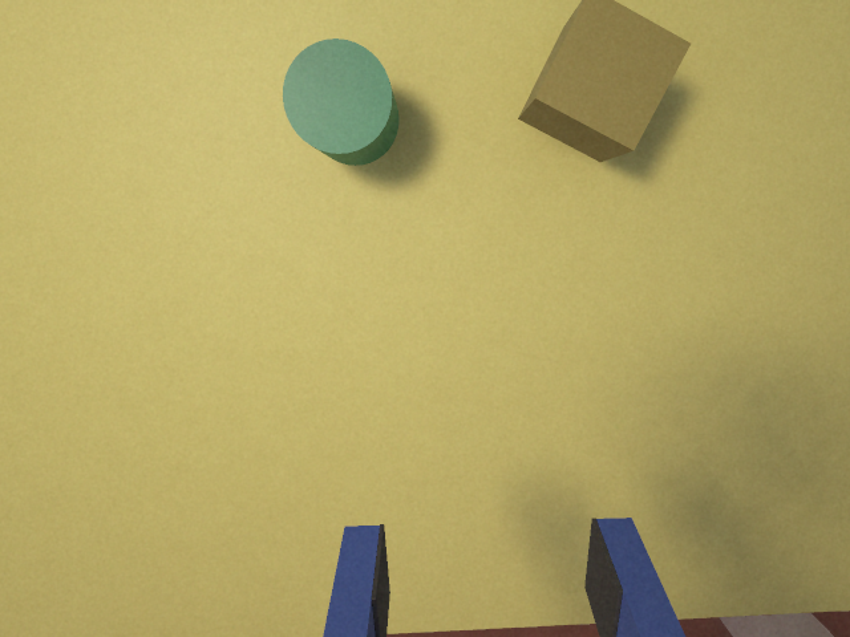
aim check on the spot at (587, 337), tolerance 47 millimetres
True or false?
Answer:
false
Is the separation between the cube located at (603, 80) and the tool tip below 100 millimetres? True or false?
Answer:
false
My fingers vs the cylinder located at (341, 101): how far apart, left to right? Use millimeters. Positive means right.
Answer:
-50
